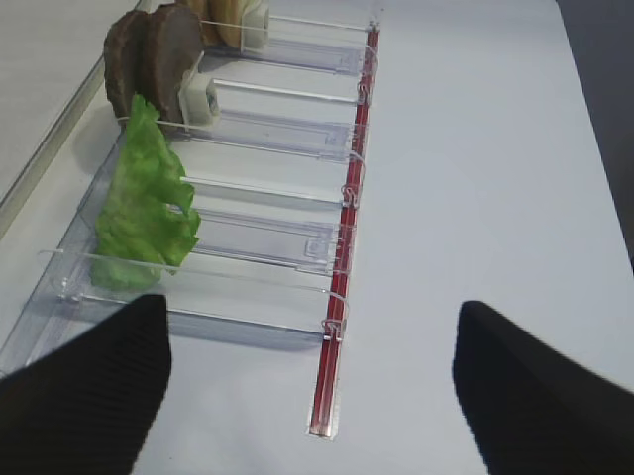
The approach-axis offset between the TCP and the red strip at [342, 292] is 17.2 cm.
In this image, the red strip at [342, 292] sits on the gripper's right.
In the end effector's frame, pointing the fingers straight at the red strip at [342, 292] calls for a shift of 1.6 cm to the right and 9.1 cm down.
